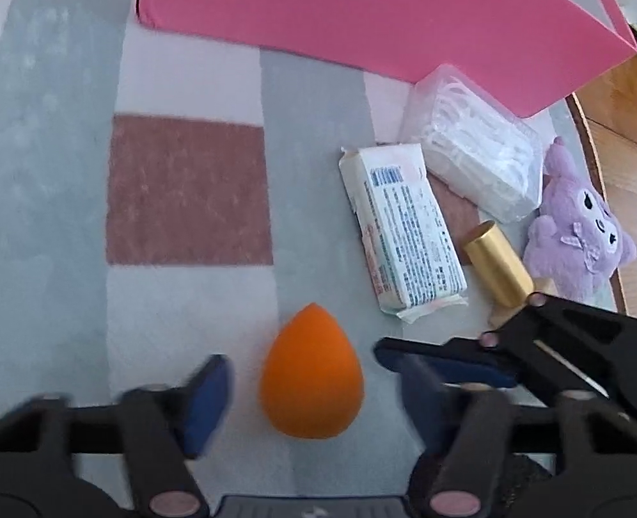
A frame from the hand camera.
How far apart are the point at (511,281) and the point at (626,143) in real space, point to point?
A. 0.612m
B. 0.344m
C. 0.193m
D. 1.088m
B
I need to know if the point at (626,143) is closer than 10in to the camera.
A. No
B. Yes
A
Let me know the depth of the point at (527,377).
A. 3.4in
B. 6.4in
B
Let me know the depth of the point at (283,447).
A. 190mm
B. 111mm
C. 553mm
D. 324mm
A
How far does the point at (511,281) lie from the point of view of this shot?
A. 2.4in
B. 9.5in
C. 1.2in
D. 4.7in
B
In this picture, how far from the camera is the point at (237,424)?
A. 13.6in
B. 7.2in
B
